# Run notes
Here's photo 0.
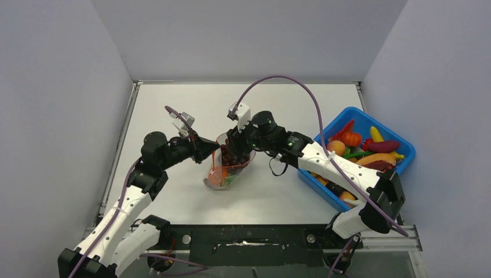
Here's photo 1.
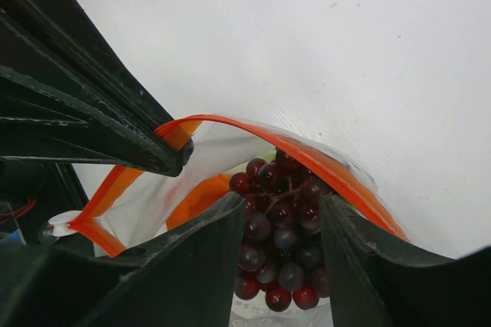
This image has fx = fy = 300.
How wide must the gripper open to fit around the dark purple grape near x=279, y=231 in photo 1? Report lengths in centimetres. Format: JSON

{"estimate_cm": 1.8}

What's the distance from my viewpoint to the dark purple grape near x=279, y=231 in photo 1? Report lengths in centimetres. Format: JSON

{"estimate_cm": 22.0}

